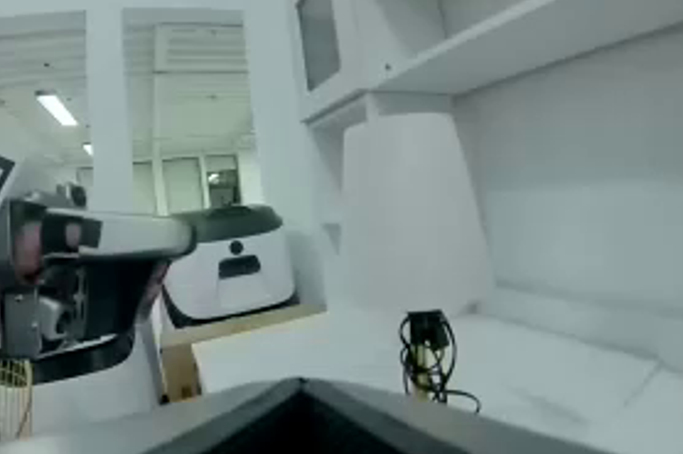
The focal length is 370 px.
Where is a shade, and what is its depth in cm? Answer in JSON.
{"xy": [411, 204], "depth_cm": 31.6}
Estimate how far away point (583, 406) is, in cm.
39.4
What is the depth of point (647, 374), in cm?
41.1
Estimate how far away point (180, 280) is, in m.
1.354
